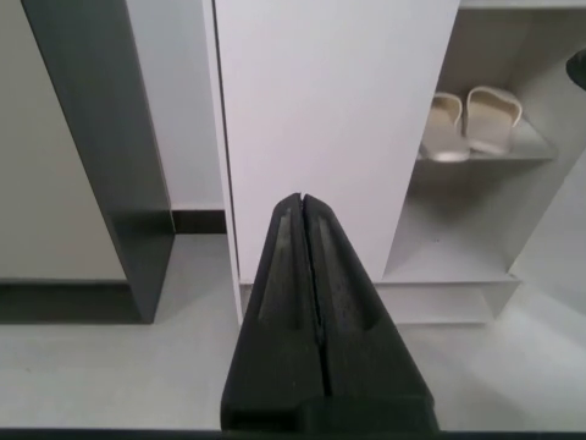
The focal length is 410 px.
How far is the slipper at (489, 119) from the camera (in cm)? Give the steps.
Real span ≈ 6.8 cm
Edges: (467, 114), (513, 126)
Span in the image = sqrt((513 - 467)^2 + (126 - 114)^2) = 48 px
Depth = focal length * real span / span in the image = 410 * 6.8 / 48 = 58.1 cm
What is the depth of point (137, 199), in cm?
70.3
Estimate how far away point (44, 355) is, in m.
0.743
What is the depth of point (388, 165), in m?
0.520
